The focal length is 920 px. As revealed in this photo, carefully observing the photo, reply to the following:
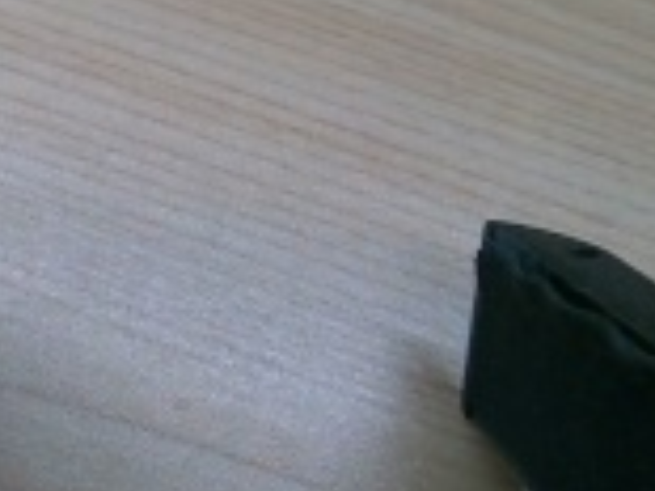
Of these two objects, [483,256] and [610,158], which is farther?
[610,158]

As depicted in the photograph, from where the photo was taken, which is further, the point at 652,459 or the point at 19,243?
the point at 19,243

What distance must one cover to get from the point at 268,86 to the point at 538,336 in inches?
2.43

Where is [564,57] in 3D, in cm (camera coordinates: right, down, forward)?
(3.3, -2.7, 14.4)

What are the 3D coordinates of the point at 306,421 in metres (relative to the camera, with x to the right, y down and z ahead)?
(-0.003, 0.020, 0.109)

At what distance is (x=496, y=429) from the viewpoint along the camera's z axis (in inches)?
4.15

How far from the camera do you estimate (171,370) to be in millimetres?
108

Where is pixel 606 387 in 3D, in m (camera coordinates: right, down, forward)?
(0.020, 0.011, 0.077)

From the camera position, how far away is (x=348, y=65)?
0.14m

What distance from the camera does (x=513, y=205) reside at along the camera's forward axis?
0.13 m

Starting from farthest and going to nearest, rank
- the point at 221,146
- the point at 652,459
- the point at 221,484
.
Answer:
the point at 221,146
the point at 221,484
the point at 652,459

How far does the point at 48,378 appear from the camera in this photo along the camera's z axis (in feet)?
0.34

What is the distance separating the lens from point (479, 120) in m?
0.14

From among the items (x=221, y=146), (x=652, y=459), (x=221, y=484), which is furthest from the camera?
(x=221, y=146)

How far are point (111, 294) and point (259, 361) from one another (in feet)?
0.07

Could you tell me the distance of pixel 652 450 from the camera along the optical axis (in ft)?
0.24

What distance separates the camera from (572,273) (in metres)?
0.09

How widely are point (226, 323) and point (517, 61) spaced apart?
0.06 meters

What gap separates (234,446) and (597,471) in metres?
0.04

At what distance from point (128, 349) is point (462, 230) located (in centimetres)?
4.6

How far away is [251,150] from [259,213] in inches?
0.40

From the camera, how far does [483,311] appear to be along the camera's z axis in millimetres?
93
